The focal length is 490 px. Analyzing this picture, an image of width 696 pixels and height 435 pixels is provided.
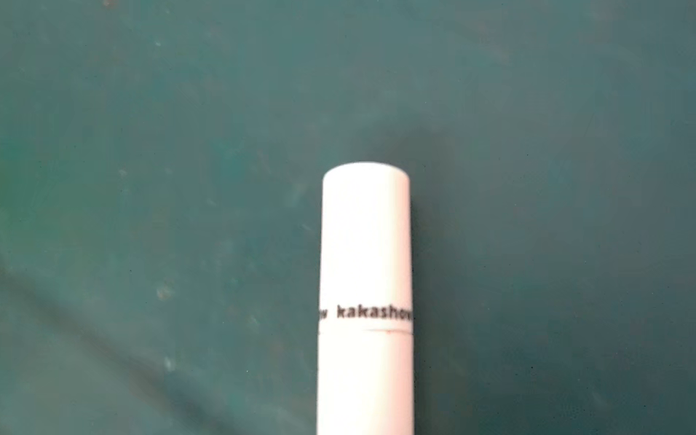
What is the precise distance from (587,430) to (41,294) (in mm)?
137

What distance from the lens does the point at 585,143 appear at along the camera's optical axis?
104 millimetres

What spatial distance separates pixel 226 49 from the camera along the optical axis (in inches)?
5.36

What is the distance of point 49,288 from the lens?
132 mm

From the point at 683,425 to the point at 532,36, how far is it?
80mm

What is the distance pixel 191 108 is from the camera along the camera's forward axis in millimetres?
134

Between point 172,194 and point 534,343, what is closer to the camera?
point 534,343

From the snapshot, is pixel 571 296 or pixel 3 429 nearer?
pixel 571 296

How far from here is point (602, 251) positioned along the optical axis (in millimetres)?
98

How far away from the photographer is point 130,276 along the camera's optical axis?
0.126 metres

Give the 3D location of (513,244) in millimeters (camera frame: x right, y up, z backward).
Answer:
(35, -6, -103)

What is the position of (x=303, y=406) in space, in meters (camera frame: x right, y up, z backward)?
(-0.010, -0.039, -0.105)

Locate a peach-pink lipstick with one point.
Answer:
(366, 388)

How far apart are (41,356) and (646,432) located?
0.143m

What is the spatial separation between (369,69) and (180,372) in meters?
0.082

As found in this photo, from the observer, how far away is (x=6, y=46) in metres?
0.159

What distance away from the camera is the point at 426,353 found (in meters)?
0.101
